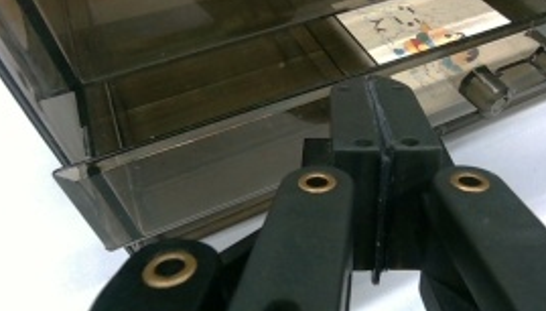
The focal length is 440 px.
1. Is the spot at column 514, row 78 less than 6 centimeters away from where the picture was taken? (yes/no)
No.
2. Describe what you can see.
A black gripper is in front of a smoky, see-through plastic container with drawers or trays, which sits on a pale surface.
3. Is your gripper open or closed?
My gripper is closed, with its two jaws together.
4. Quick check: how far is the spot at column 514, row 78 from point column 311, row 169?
7 centimeters.
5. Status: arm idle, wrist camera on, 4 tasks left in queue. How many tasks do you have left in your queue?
4 tasks
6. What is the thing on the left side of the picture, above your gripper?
A smoky, see-through plastic drawer or tray
